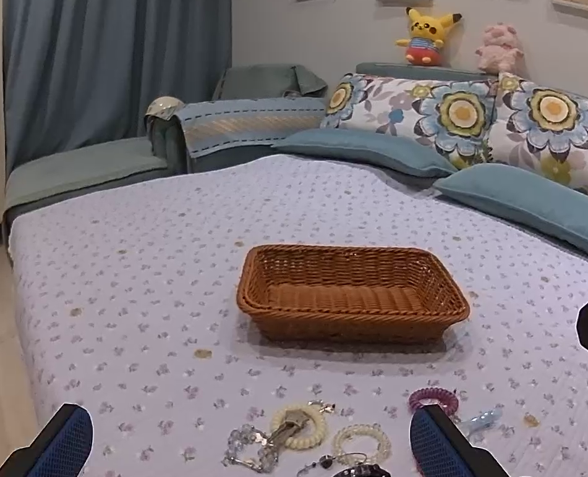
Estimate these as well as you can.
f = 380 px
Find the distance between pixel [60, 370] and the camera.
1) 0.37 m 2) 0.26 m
1
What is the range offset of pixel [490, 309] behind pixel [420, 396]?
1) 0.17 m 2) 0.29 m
1
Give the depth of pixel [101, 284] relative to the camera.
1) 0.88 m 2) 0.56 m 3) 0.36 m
2
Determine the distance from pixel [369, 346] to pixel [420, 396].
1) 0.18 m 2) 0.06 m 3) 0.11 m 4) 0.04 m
3
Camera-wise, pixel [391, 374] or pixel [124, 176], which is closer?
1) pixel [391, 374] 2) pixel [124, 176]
1
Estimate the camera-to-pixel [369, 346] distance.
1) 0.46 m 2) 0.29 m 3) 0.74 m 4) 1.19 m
1
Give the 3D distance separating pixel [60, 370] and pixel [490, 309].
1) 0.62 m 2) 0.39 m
1
